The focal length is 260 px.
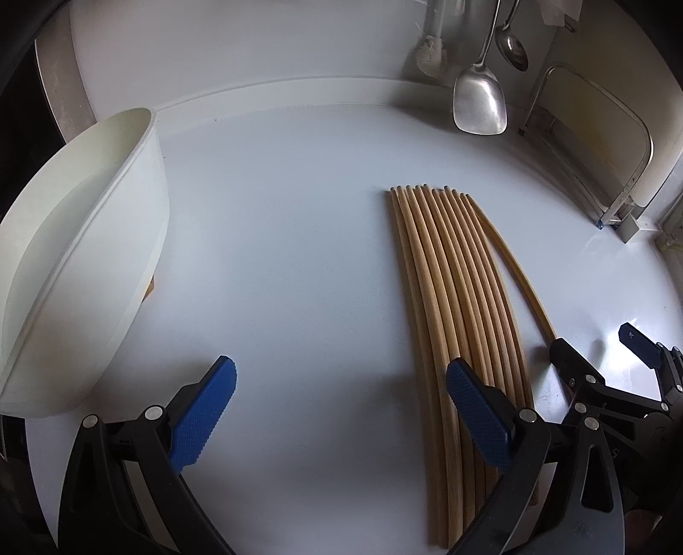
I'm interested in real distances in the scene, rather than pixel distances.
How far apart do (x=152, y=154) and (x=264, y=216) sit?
3.61 inches

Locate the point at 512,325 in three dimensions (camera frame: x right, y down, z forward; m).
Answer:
(0.108, 0.025, 0.139)

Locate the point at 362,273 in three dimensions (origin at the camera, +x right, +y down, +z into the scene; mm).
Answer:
(13, -7, 156)

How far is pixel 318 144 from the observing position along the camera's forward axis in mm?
228

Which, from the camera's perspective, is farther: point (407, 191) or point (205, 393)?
point (407, 191)

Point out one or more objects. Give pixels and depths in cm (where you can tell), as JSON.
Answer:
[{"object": "chopsticks", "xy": [453, 320], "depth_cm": 14.0}, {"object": "white tub", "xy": [81, 256]}, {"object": "counter", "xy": [278, 256], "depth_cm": 15.9}]

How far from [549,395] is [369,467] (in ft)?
0.40

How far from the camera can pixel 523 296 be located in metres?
0.15

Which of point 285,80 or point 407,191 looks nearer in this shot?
point 407,191

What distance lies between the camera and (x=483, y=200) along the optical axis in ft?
0.66

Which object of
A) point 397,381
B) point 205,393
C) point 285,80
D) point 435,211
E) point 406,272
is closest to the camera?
point 205,393

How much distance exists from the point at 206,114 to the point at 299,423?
0.36 meters

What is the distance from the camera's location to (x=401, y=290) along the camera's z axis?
0.15 metres

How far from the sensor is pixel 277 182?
196mm

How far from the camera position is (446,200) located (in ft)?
0.62

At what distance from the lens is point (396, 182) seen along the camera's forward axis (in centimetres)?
20.2

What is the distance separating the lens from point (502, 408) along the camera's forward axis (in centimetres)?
6.9

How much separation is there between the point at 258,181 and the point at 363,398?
0.585 ft
